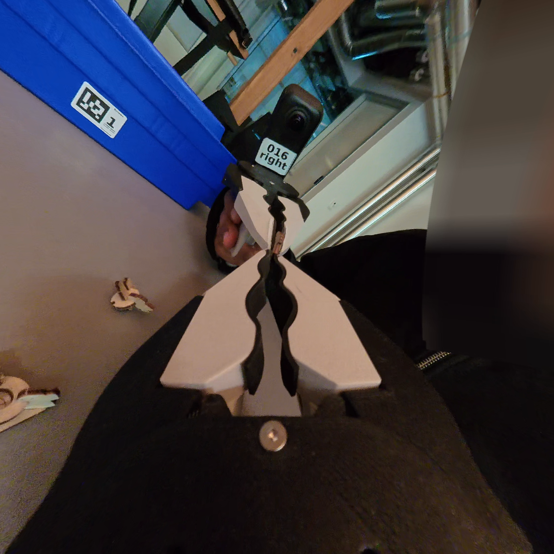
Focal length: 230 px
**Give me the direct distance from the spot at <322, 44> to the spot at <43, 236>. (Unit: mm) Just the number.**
5870

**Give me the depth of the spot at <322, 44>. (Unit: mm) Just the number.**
4181

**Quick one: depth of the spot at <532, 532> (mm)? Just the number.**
166

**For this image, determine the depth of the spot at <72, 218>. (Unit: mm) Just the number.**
175

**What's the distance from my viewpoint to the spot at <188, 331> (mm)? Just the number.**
80

